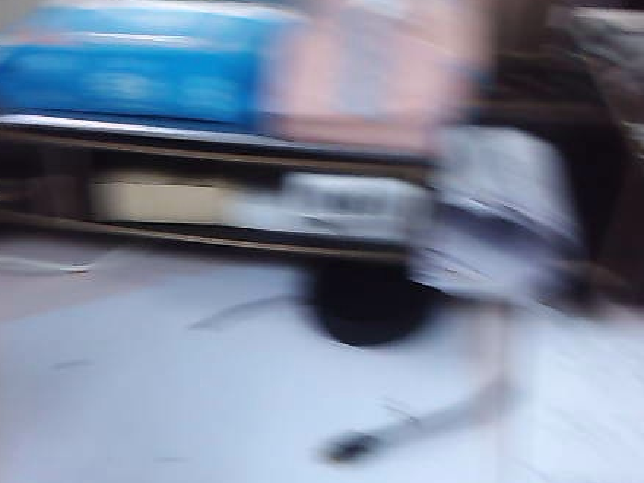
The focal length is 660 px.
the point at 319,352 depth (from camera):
427 millimeters
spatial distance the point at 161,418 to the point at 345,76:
226 millimeters
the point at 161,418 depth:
377 millimeters
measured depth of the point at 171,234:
469 millimeters
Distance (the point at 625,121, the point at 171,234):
325 millimeters
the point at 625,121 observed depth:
469 millimeters
